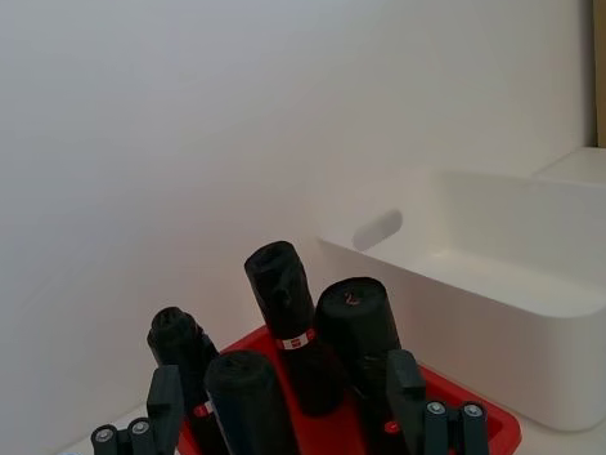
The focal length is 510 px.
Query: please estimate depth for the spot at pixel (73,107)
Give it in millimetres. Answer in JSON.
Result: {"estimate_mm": 440}
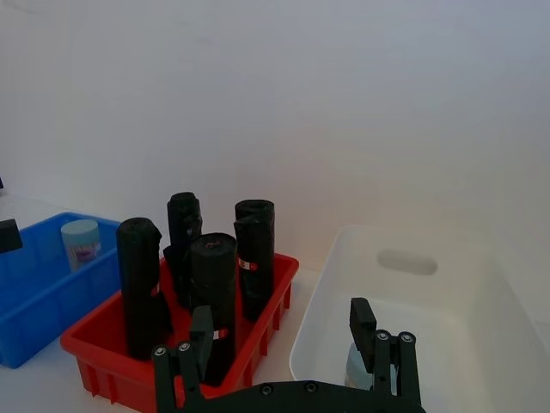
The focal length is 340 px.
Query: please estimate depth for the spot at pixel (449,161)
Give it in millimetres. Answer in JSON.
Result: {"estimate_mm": 446}
